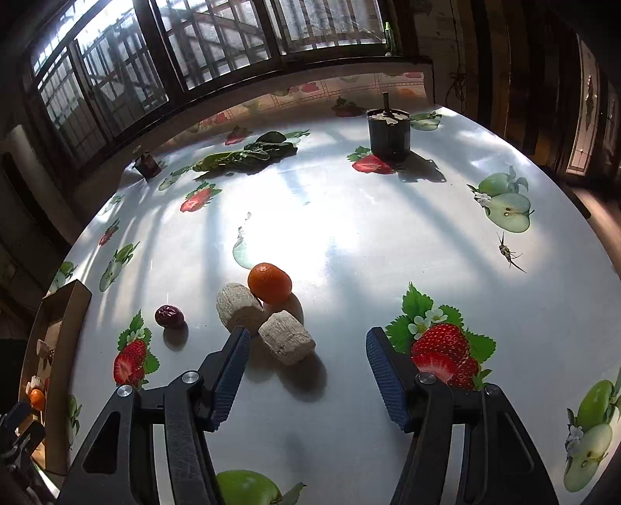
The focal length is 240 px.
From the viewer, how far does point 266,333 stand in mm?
145

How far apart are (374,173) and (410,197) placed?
64mm

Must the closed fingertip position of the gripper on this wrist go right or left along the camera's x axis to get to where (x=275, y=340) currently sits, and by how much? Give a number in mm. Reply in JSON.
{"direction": "left", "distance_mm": 20}

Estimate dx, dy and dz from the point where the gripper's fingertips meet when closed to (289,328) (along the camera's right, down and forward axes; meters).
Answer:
(-0.012, 0.000, 0.013)

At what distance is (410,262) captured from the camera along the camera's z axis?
7.05 inches

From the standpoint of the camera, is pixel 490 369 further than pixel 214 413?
Yes

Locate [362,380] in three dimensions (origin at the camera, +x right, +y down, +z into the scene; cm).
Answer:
(3.5, 7.0, 13.4)

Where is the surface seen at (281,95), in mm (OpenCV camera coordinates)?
(-60, -414, 460)

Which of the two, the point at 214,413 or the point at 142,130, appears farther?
the point at 142,130

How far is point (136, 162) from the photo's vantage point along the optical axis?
50.7 cm

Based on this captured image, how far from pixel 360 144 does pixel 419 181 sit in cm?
13.6

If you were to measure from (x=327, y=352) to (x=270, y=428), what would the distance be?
6.4cm

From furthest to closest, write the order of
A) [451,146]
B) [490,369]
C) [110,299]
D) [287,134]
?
1. [287,134]
2. [451,146]
3. [110,299]
4. [490,369]

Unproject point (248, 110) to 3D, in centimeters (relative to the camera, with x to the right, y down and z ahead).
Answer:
(-14.6, -39.5, 49.1)

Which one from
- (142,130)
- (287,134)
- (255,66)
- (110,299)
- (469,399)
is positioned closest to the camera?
(469,399)

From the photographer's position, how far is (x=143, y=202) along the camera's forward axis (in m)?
0.41

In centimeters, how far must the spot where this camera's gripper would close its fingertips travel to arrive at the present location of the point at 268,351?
4.8

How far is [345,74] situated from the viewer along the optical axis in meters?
0.85

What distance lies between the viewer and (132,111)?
1.01m

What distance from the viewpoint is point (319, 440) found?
115 mm

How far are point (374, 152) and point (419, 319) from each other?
0.25m

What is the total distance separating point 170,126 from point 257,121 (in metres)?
0.92

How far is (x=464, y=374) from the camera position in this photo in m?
0.12

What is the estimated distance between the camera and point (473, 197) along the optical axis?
20.9cm

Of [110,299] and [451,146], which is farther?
[451,146]

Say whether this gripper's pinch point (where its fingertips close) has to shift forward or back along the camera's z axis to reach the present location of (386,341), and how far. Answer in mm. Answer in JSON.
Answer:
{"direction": "back", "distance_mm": 30}

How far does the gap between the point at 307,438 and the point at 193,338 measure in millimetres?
123
